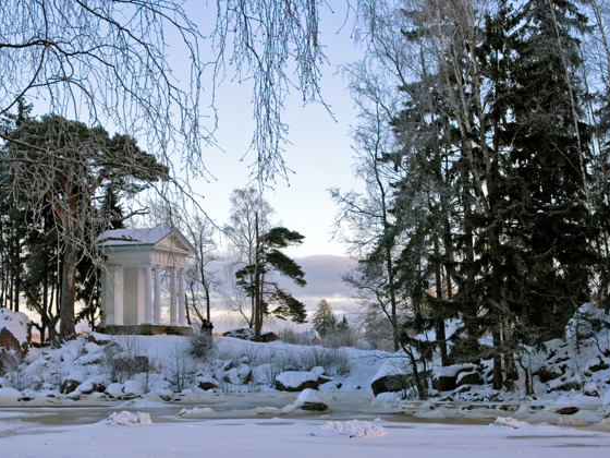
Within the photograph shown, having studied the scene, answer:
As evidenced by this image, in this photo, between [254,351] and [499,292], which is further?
[254,351]

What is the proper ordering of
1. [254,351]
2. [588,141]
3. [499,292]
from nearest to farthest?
[499,292] < [588,141] < [254,351]

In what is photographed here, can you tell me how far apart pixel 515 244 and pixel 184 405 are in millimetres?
9920

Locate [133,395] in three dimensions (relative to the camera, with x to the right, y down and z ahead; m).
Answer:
(-5.42, 5.25, 21.34)

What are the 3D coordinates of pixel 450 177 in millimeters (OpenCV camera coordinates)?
(4486, -1596, 20904)

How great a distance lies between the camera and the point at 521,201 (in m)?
17.9

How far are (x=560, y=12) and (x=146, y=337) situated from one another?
785 inches

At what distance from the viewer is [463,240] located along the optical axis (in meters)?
18.5

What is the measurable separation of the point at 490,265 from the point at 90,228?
572 inches

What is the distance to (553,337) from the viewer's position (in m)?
19.2

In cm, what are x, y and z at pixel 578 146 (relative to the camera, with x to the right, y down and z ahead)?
(781, -234, 1935)

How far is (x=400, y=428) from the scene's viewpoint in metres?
11.1

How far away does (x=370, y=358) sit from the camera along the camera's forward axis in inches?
972

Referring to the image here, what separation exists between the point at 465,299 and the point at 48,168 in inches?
550

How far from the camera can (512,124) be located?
62.0 ft

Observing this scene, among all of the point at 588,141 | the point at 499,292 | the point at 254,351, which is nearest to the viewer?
the point at 499,292

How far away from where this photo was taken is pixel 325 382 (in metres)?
23.0

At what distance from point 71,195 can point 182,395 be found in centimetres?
1729

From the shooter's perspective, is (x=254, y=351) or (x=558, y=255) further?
(x=254, y=351)

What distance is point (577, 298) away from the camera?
18.5 m

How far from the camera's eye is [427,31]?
19648 millimetres

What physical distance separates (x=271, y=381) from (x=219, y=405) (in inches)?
216
